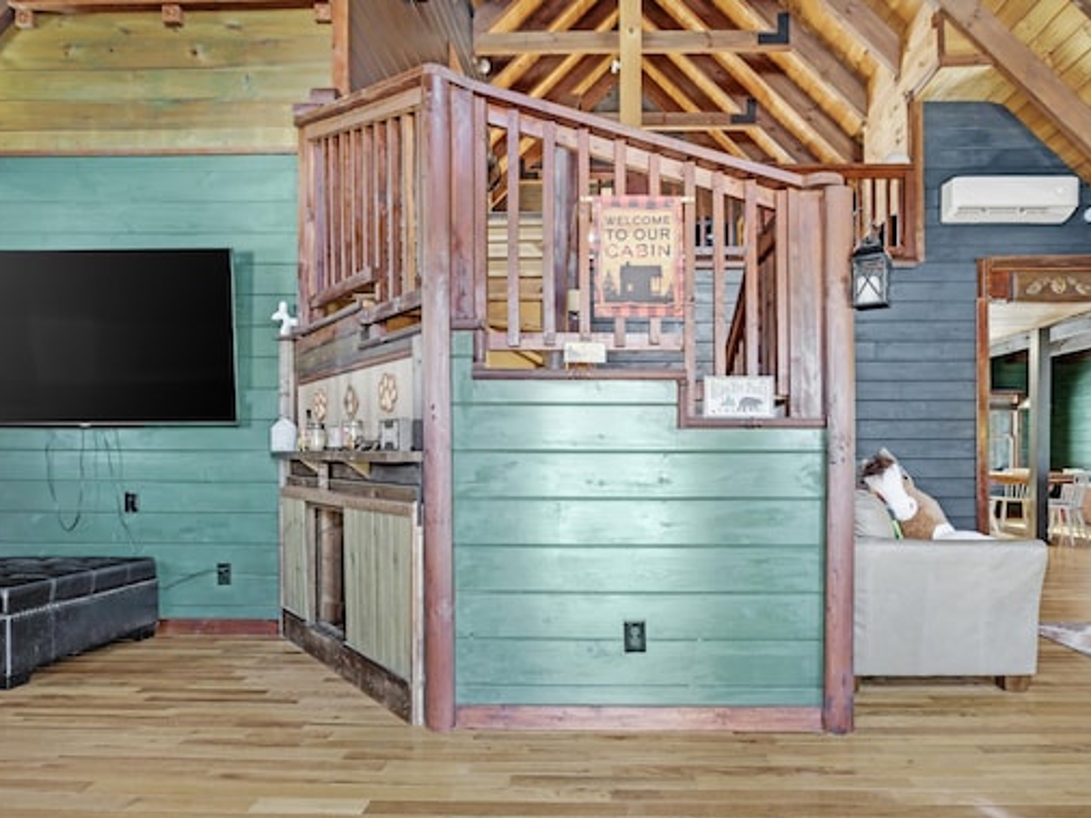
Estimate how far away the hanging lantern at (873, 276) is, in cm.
271.3
